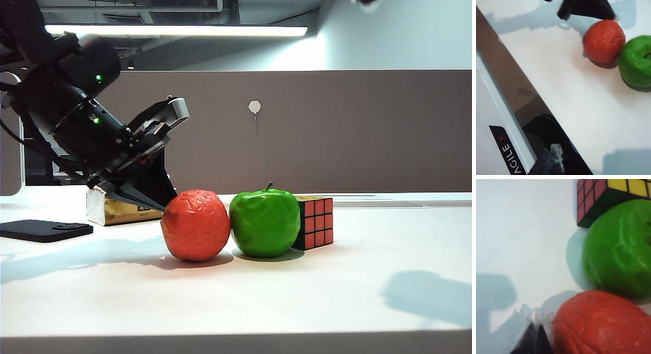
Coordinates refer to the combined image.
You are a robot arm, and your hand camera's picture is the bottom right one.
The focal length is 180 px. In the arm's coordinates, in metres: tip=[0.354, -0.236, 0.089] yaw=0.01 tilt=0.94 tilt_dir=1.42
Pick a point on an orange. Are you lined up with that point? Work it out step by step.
Orange: at (609, 323)
Spot straight below the gripper: (526, 333)
Offset right in the picture ≈ 0.034 m
Offset up in the picture ≈ 0.004 m
Picture right, in the arm's axes = (cos(yaw), sin(yaw)) = (cos(0.01), sin(0.01)) = (1.000, 0.010)
Picture up, in the arm's axes = (-sin(yaw), cos(yaw)) = (-0.010, 1.000)
Move = offset right × picture right + offset up × picture up = 0.034 × (1.000, 0.010) + 0.004 × (-0.010, 1.000) = (0.034, 0.004) m
New position = tip + move = (0.354, -0.236) + (0.034, 0.004) = (0.388, -0.232) m
Distance to move = √(0.034² + 0.004²) = 0.034 m
Lined up (within 0.02 m)? 0.034 ≥ 0.02, so no
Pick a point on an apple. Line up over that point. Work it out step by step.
Apple: at (631, 248)
Spot straight below the gripper: (526, 333)
Offset right in the picture ≈ 0.054 m
Offset up in the picture ≈ 0.048 m
Picture right, in the arm's axes = (cos(yaw), sin(yaw)) = (cos(0.01), sin(0.01)) = (1.000, 0.010)
Picture up, in the arm's axes = (-sin(yaw), cos(yaw)) = (-0.010, 1.000)
Move = offset right × picture right + offset up × picture up = 0.054 × (1.000, 0.010) + 0.048 × (-0.010, 1.000) = (0.054, 0.049) m
New position = tip + move = (0.354, -0.236) + (0.054, 0.049) = (0.408, -0.187) m
Distance to move = √(0.054² + 0.049²) = 0.073 m
Already lined up (within 0.02 m)? 0.073 ≥ 0.02, so no
